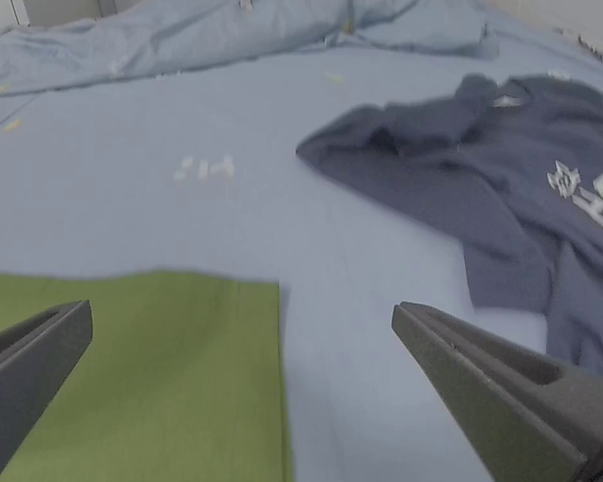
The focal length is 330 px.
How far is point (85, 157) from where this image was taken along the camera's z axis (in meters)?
0.268

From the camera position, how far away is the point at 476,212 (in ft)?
0.698

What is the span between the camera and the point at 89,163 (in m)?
0.262

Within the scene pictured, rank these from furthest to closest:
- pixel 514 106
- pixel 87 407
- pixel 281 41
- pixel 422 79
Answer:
pixel 281 41
pixel 422 79
pixel 514 106
pixel 87 407

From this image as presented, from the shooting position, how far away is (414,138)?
0.233 meters

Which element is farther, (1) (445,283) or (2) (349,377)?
(1) (445,283)

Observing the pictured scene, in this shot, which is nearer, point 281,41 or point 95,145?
point 95,145

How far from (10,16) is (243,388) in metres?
1.351

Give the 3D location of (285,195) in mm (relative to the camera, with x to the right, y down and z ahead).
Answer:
(-12, -32, 243)

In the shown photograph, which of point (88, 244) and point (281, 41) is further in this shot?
point (281, 41)

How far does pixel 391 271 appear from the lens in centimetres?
20.2

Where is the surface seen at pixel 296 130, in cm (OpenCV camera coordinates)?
(-0.3, -10.3, 30.3)

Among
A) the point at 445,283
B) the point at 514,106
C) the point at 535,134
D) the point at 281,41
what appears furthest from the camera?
the point at 281,41

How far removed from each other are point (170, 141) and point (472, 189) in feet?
0.853

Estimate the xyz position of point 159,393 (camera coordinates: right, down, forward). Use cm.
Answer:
(-6.1, 7.4, 14.4)

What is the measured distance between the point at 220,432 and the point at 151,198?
6.75 inches

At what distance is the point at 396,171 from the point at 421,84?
0.677 feet

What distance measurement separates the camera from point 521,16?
2.194 ft

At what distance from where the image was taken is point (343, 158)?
252mm

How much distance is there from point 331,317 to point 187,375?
3.08 inches

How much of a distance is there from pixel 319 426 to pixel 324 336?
0.146ft

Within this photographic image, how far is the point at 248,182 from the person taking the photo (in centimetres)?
25.2

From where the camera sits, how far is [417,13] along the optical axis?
446 mm
